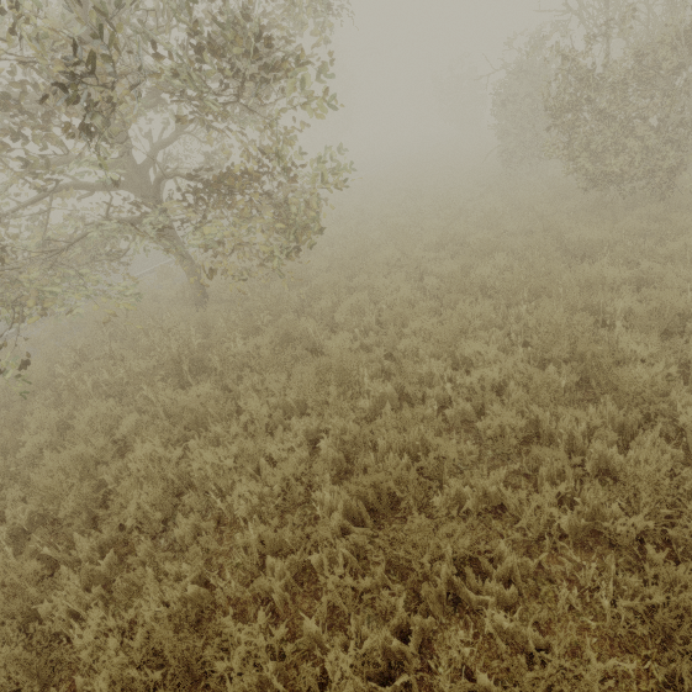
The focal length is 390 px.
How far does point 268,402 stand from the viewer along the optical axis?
585 cm

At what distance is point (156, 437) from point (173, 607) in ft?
6.86

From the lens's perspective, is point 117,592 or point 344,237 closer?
point 117,592

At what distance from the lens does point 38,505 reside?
4717 mm

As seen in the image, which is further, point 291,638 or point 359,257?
point 359,257

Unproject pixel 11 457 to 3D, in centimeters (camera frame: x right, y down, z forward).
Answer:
(-489, 161, 565)

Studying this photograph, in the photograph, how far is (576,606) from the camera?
9.73 ft

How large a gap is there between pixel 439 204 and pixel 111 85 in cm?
1091

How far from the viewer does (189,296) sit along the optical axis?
1024 centimetres

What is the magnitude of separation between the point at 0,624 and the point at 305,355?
4760 millimetres

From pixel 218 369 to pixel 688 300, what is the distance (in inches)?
267

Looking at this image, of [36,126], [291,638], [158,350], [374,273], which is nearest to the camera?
[291,638]

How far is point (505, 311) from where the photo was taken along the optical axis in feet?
21.3

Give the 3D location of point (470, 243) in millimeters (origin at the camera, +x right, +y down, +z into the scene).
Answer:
(2752, -2280, 8793)

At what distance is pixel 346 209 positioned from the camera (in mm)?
16125

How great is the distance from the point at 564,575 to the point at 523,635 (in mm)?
657

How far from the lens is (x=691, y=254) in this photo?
656 centimetres

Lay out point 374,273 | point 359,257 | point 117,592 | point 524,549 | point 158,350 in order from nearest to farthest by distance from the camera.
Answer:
point 524,549 → point 117,592 → point 158,350 → point 374,273 → point 359,257

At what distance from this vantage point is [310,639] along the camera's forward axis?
2950 millimetres
